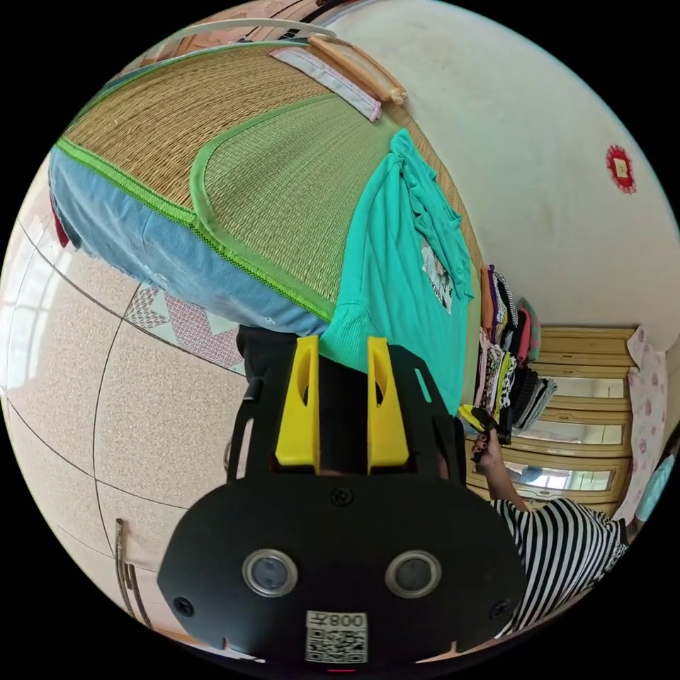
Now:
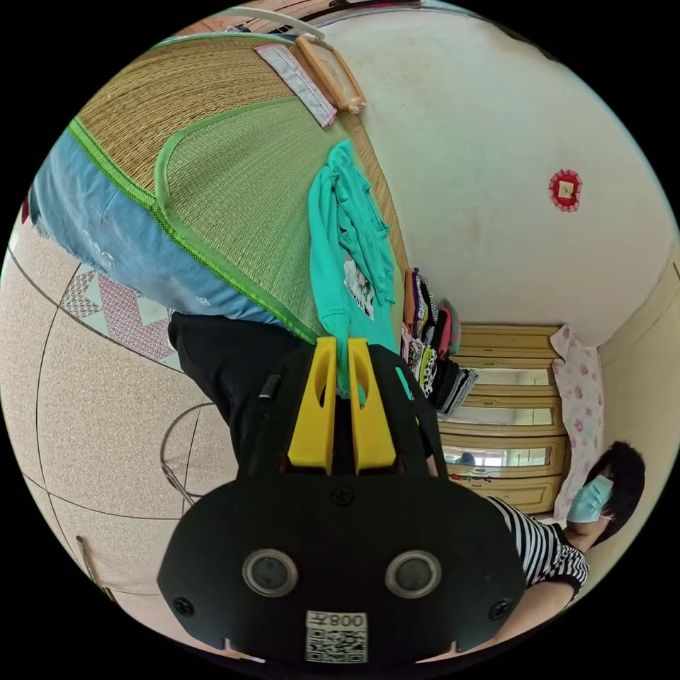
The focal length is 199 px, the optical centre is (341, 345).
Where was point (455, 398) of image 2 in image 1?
[531, 411]
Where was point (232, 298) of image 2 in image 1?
[300, 317]
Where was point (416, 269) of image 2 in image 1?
[491, 266]
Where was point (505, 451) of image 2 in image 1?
[570, 472]
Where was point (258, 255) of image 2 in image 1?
[326, 266]
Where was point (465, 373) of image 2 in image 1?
[544, 383]
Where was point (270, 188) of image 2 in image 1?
[331, 189]
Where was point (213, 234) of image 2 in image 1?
[272, 247]
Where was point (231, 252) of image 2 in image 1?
[295, 266]
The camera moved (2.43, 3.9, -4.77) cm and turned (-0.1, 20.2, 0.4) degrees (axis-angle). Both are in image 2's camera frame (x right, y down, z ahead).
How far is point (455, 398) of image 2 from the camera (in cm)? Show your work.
Same point in image 1: (531, 411)
Lens distortion: too large to triangulate
Depth by eye ≈ 180.1 cm
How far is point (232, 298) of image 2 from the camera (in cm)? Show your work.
Same point in image 1: (300, 317)
Lens distortion: too large to triangulate
Depth by eye ≈ 32.7 cm
